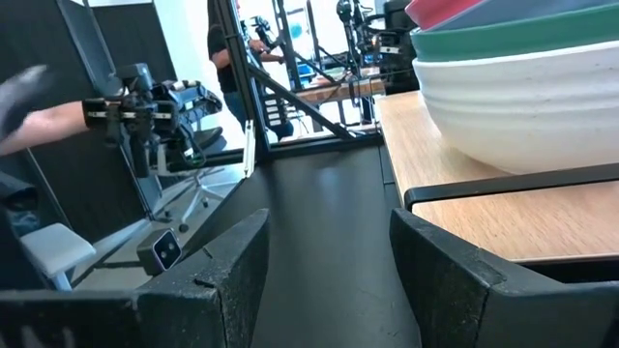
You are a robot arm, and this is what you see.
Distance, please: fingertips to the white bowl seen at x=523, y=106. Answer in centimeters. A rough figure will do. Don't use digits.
Twelve centimetres.
